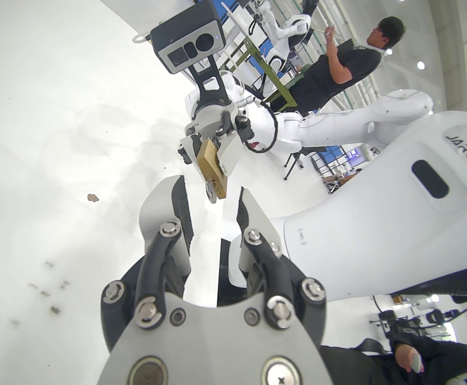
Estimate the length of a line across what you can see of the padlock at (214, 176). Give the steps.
Real size ≈ 5.1 cm
Edge pixels: (203, 142), (221, 198)
Size in pixels = √((221 − 203)² + (198 − 142)²) = 59 px
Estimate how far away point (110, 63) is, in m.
0.371
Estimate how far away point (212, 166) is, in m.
0.141
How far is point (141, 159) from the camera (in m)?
0.321
